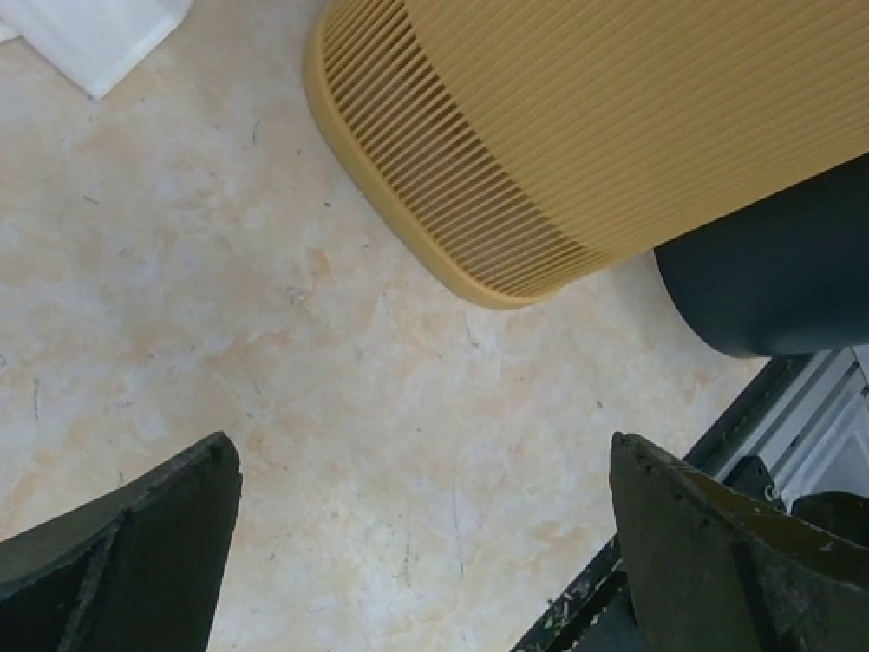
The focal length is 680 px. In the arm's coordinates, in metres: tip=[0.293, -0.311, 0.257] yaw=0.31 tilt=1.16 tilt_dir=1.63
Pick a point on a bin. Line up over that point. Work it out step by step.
Bin: pixel (639, 104)
Spot straight below the gripper: (204, 491)
Gap right in the image ≈ 0.144 m
Gap up in the image ≈ 0.168 m
Image right, in the arm's axes = (cos(yaw), sin(yaw)) = (cos(0.31), sin(0.31)) = (0.952, 0.305)
Image up, in the arm's axes = (-sin(yaw), cos(yaw)) = (-0.305, 0.952)
Move = gap right × image right + gap up × image up = 0.144 × (0.952, 0.305) + 0.168 × (-0.305, 0.952) = (0.086, 0.204) m
New position = tip + move = (0.293, -0.311) + (0.086, 0.204) = (0.379, -0.107) m
Length of the move = √(0.086² + 0.204²) = 0.221 m
Lined up before the move (within 0.02 m)? 0.221 ≥ 0.02, so no
